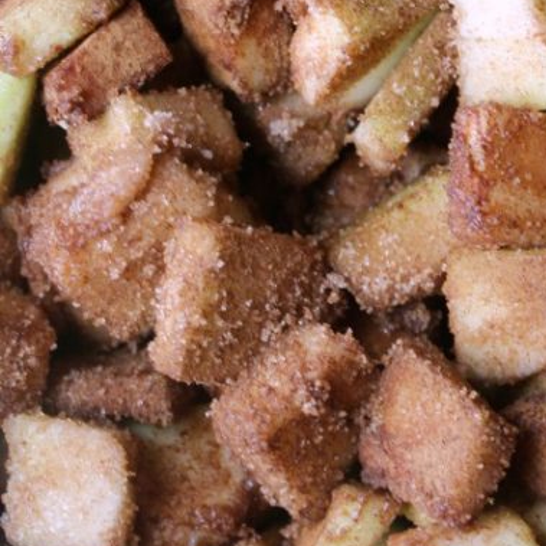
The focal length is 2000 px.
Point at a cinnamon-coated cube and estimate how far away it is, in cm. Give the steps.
Position in the image: (432, 437)
Opposite edges: (392, 349), (471, 519)
Size in pixels = sqrt((471 - 392)^2 + (519 - 349)^2) = 187 px
Actual size ≈ 2.6 cm
Distance = focal length * actual size / size in pixels = 2000 * 2.6 / 187 = 27.8 cm
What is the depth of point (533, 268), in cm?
27.7
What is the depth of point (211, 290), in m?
0.273
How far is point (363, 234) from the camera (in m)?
0.284
